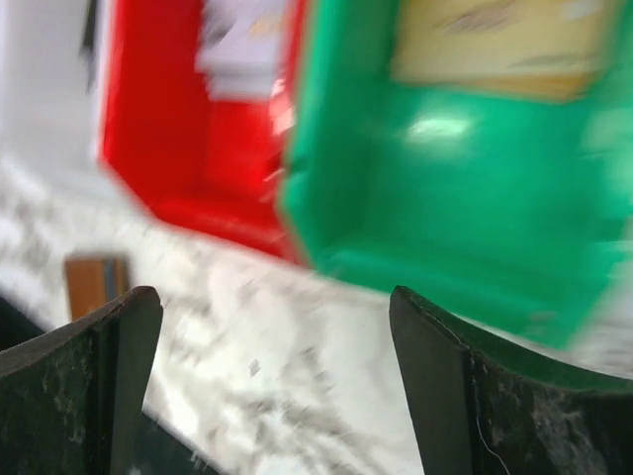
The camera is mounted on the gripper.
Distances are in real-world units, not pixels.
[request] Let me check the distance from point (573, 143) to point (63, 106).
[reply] 38.7 cm
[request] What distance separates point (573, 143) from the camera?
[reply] 20.1 cm
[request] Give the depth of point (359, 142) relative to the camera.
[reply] 22.0 cm
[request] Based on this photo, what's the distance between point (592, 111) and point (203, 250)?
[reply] 24.2 cm
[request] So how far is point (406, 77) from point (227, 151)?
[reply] 12.4 cm
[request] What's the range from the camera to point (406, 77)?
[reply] 23.1 cm
